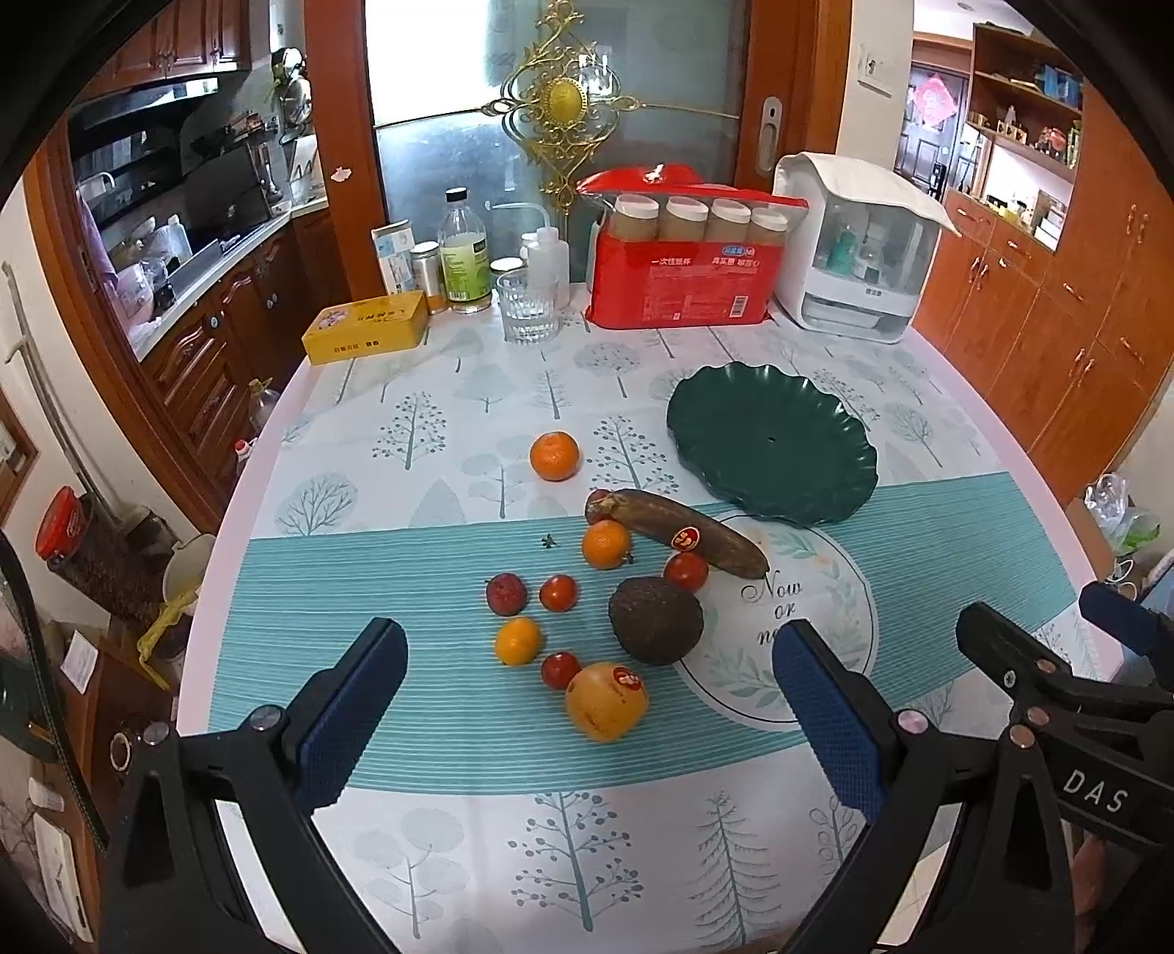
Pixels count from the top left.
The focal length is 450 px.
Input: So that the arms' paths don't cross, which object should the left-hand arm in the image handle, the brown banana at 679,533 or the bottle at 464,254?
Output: the bottle
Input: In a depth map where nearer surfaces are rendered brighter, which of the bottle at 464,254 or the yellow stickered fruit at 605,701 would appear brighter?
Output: the yellow stickered fruit
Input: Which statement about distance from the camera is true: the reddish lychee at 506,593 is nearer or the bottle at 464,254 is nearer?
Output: the reddish lychee is nearer
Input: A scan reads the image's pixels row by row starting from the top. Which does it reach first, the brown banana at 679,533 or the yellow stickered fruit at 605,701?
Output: the brown banana
